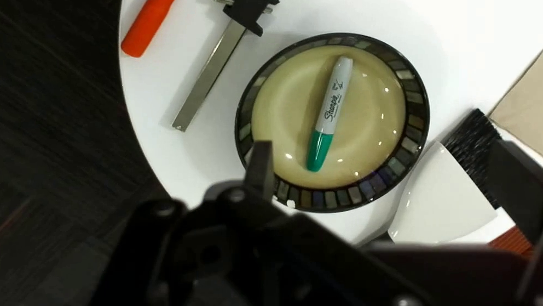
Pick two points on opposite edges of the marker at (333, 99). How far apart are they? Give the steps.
Physical size ≈ 12.8 cm
Edge pixels: (310, 170), (347, 57)
Size in pixels = √((347 - 310)² + (170 - 57)²) = 119 px
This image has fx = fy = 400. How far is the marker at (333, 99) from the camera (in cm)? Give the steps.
Distance from the camera = focal length × physical size / size in pixels = 400 × 12.8 / 119 = 43.0 cm
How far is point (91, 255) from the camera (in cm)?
132.4
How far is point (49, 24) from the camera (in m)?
1.039
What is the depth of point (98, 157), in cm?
119.6
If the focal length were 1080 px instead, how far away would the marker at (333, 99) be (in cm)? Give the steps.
Distance from the camera = focal length × physical size / size in pixels = 1080 × 12.8 / 119 = 116.2 cm
